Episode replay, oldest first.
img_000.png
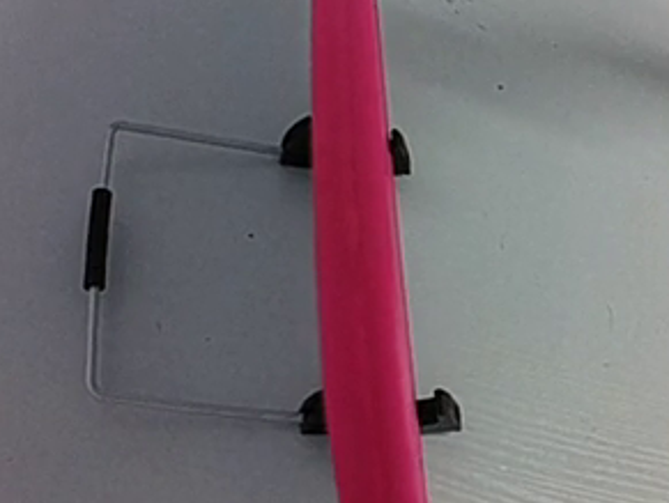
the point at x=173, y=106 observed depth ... 445 millimetres.
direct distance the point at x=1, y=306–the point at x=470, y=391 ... 233 millimetres.
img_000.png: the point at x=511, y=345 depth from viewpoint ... 407 millimetres.
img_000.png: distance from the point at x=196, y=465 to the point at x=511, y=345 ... 175 millimetres.
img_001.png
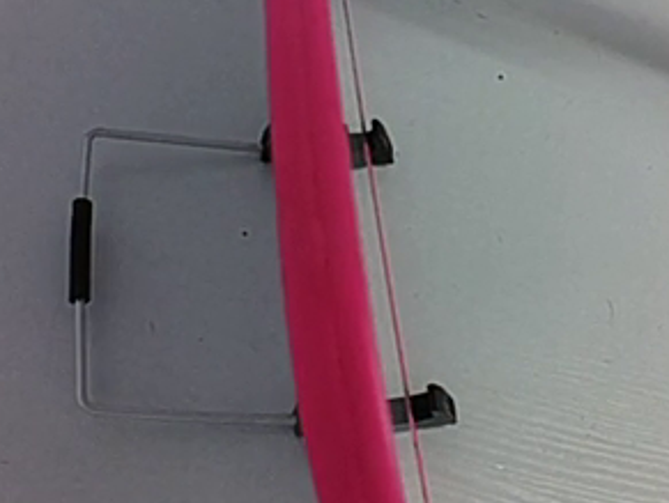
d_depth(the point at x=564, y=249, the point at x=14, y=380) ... 98 millimetres.
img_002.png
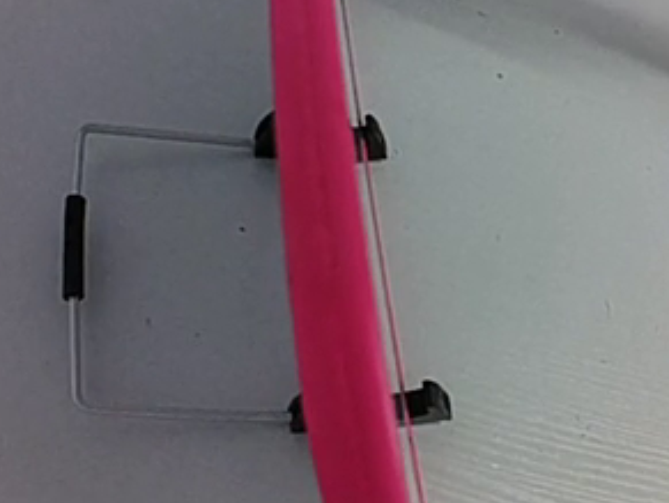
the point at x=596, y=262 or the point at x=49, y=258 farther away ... The point at x=596, y=262.
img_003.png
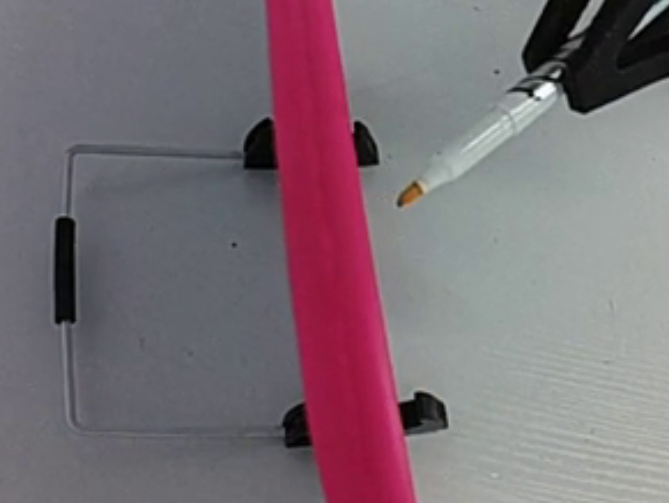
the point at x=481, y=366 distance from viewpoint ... 387 millimetres.
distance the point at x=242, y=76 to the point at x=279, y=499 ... 251 millimetres.
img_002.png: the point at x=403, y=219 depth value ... 430 millimetres.
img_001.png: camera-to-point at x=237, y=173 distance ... 425 millimetres.
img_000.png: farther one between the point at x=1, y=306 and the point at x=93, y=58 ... The point at x=93, y=58.
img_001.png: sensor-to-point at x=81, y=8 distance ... 467 millimetres.
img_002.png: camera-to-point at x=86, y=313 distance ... 363 millimetres.
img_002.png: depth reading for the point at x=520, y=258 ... 431 millimetres.
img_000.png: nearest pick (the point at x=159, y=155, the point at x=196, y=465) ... The point at x=196, y=465.
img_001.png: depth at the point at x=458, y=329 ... 401 millimetres.
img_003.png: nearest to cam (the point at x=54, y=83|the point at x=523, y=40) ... The point at x=54, y=83.
